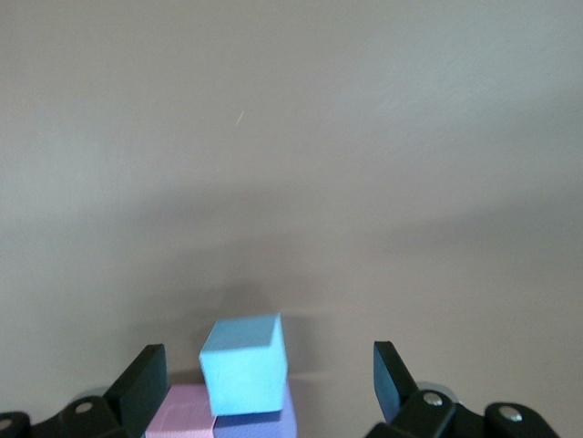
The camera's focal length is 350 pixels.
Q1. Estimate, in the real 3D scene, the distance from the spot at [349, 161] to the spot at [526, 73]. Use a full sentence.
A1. As the crow flies, the spot at [349, 161] to the spot at [526, 73] is 157 mm.

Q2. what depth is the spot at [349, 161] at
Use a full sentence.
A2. Along the camera's viewing axis, the spot at [349, 161] is 304 mm out.

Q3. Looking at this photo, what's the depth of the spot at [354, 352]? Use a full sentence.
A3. The spot at [354, 352] sits 340 mm from the camera.

